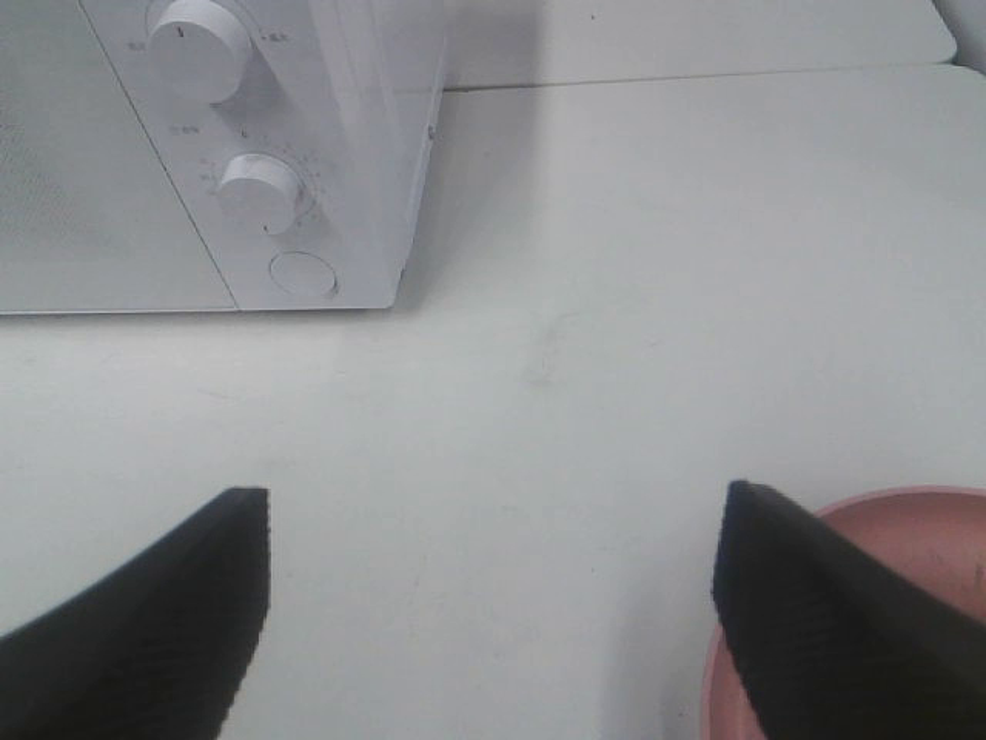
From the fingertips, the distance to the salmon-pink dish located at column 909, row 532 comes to 27.6 cm.
